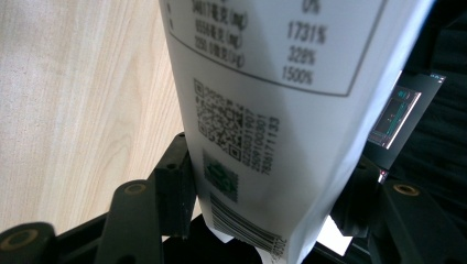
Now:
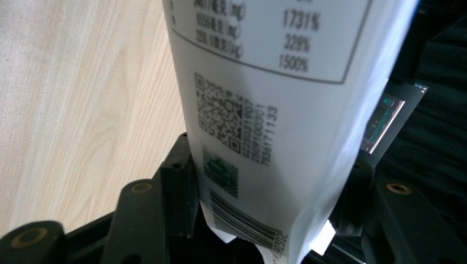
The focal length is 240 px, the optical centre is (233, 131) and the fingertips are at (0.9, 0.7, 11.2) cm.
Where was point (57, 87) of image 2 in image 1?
[73, 97]
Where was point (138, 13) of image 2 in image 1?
[147, 19]
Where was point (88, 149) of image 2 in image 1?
[105, 157]
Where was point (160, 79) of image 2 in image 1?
[171, 84]
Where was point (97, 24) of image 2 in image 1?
[108, 32]
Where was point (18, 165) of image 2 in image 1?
[39, 176]
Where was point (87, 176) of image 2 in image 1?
[105, 184]
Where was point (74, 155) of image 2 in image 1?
[91, 164]
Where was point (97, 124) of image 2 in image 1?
[112, 132]
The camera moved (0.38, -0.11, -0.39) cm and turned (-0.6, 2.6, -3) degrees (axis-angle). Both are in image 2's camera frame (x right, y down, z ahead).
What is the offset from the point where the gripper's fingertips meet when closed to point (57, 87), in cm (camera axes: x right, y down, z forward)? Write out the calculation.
In image 1: (73, 97)
Lens distortion: small
Corrected for the turn = (73, 97) rotated by (0.6, -2.6, 3) degrees = (59, 84)
Shift in y = 84 − 87 = -3 px, too small to triangulate
Depth ≈ 16.7 cm
Right of the camera = (x − centre x) × depth ÷ focal length = (57 − 233) × 16.7 ÷ 240 = -12.2 cm
Down from the camera = (y − centre y) × depth ÷ focal length = (87 − 131) × 16.7 ÷ 240 = -3.1 cm
From the fingertips = (right, down, depth) − fingertips = (-12.2, -3.1, 16.7) − (0.9, 0.7, 11.2) = (-13.1, -3.8, 5.5) cm
Is that point where the fingertips would close? no
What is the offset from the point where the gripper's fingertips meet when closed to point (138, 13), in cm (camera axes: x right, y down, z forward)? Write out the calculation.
In image 1: (147, 19)
Lens distortion: small
Corrected for the turn = (147, 19) rotated by (0.6, -2.6, 3) degrees = (140, 9)
Shift in y = 9 − 13 = -4 px, too small to triangulate
Depth ≈ 19.4 cm
Right of the camera = (x − centre x) × depth ÷ focal length = (138 − 233) × 19.4 ÷ 240 = -7.7 cm
Down from the camera = (y − centre y) × depth ÷ focal length = (13 − 131) × 19.4 ÷ 240 = -9.5 cm
From the fingertips = (right, down, depth) − fingertips = (-7.7, -9.5, 19.4) − (0.9, 0.7, 11.2) = (-8.6, -10.2, 8.2) cm
Is that point where the fingertips would close? no
